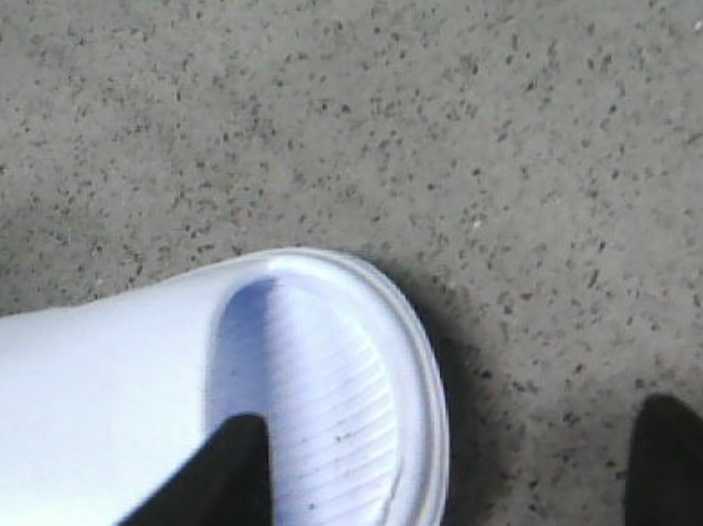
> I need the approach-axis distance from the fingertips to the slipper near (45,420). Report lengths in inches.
3.1 in
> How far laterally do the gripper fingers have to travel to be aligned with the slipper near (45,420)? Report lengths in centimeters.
left: 9.3 cm
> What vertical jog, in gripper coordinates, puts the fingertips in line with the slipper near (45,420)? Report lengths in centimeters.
down: 4.2 cm
